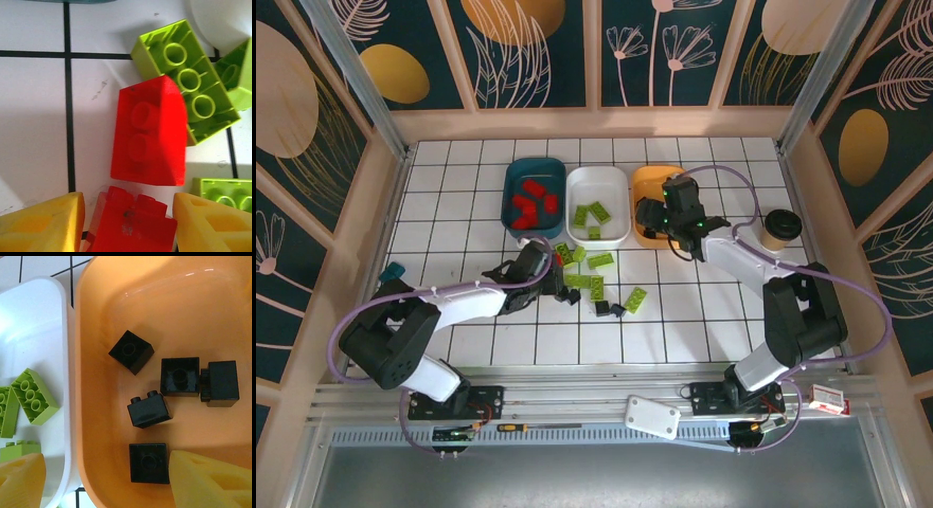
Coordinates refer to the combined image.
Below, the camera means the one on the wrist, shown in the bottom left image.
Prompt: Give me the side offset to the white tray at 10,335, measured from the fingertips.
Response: From here, 5.4 inches left.

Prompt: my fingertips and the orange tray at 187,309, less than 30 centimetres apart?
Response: yes

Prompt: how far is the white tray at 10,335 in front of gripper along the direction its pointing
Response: 9.5 inches in the pointing direction.

